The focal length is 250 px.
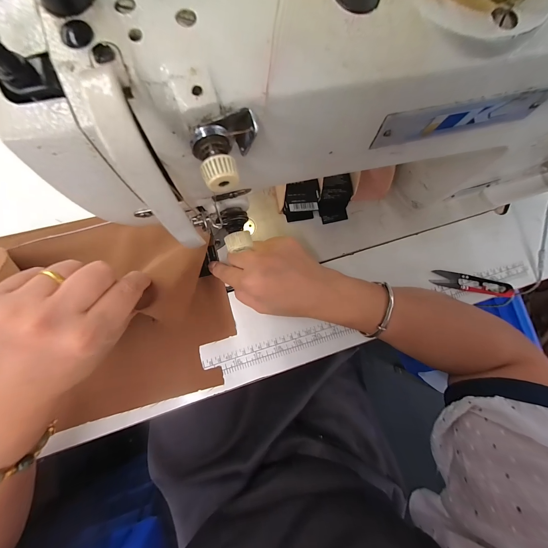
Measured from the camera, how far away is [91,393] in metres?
0.277

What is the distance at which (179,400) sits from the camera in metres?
0.285

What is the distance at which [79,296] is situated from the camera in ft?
0.529

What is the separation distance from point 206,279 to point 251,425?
0.253m

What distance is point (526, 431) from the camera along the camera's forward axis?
19.5cm

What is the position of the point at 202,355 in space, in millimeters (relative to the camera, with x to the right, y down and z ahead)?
(-86, 98, 292)

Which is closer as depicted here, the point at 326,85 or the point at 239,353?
the point at 326,85

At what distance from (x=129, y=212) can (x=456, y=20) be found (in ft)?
0.611

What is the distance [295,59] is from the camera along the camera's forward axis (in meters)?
0.099

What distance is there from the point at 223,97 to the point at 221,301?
23.3 centimetres

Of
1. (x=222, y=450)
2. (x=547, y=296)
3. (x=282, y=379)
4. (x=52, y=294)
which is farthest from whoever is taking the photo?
(x=547, y=296)

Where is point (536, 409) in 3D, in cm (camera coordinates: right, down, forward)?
(22.6, 11.7, 21.1)

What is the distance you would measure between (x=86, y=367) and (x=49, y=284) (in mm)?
62

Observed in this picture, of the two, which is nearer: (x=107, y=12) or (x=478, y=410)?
(x=107, y=12)

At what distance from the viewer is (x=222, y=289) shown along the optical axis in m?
0.303

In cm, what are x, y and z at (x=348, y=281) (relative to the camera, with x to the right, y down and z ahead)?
(8.1, 0.8, 26.5)

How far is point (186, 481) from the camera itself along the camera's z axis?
34.8 centimetres

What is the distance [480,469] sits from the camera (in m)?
0.210

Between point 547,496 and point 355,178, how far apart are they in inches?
12.40

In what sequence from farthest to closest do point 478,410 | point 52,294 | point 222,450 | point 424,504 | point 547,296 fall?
point 547,296, point 222,450, point 424,504, point 478,410, point 52,294

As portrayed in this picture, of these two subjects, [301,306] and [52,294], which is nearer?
[52,294]

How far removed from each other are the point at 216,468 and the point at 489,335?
0.377m

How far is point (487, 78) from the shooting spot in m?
0.124
